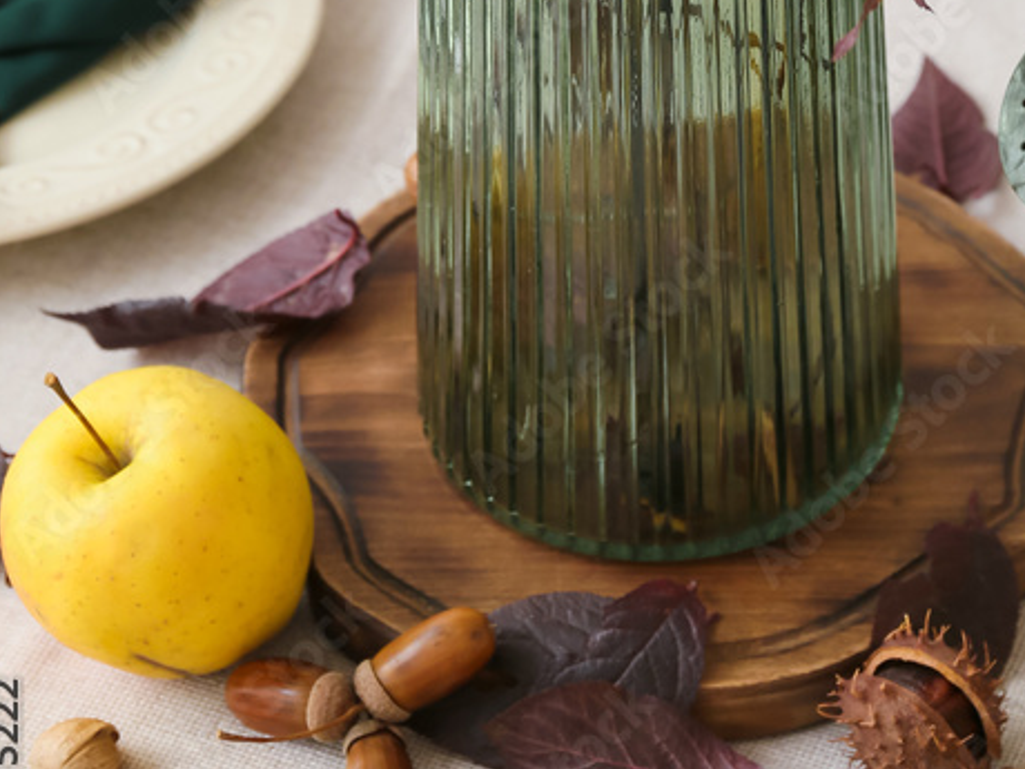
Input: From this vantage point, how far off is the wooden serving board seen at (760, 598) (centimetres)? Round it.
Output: Approximately 83 cm.
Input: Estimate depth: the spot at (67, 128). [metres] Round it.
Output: The depth is 0.98 m.
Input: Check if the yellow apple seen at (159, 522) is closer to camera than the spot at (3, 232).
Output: yes
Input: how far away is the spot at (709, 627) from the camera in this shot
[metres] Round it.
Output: Estimated at 0.81 m.
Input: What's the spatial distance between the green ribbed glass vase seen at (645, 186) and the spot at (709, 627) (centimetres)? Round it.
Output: I'd say 11 cm.
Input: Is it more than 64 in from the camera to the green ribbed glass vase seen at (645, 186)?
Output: no
